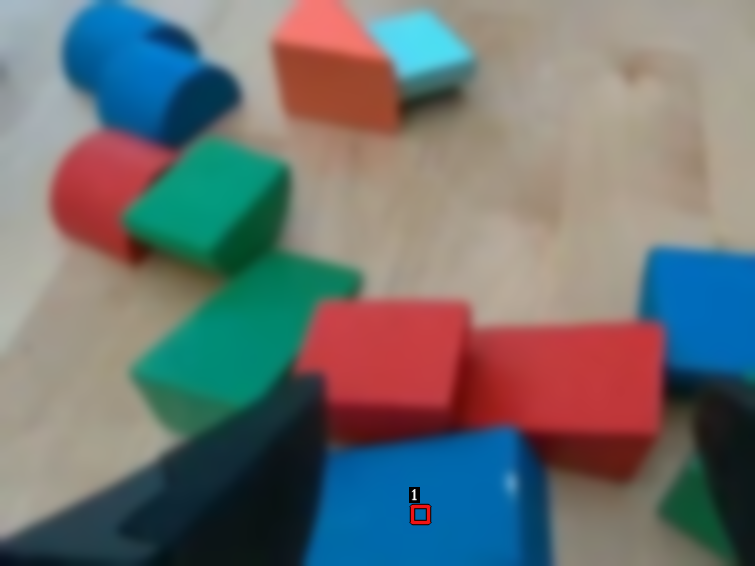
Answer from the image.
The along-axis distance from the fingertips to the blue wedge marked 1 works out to 1.7 cm.
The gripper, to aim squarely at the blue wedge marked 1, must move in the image down.
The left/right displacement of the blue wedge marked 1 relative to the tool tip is 1.4 cm left.
